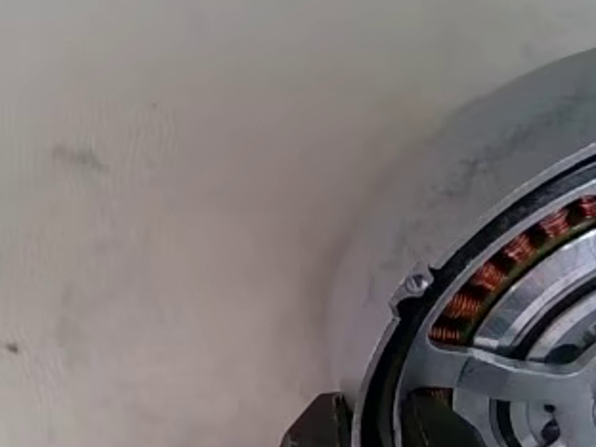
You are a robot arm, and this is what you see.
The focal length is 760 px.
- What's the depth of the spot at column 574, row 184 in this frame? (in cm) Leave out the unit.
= 8.4
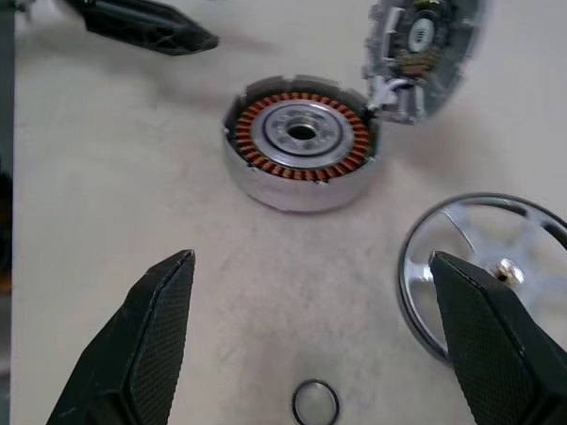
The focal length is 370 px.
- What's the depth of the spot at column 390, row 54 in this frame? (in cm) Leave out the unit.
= 19.2
